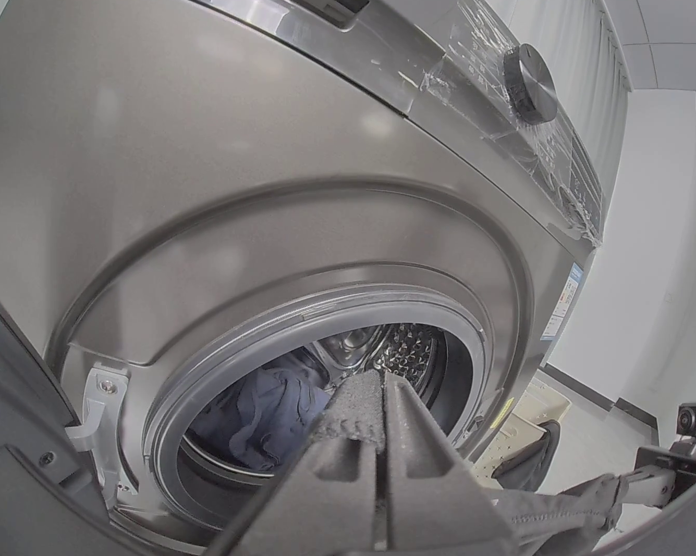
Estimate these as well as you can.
3D dist the point at x=608, y=119 to the point at x=298, y=160: 2565 mm
estimated 3D distance, the point at x=202, y=174 to the point at x=493, y=109: 162 mm
closer to viewer the point at x=392, y=64 vs the point at x=514, y=143: The point at x=392, y=64
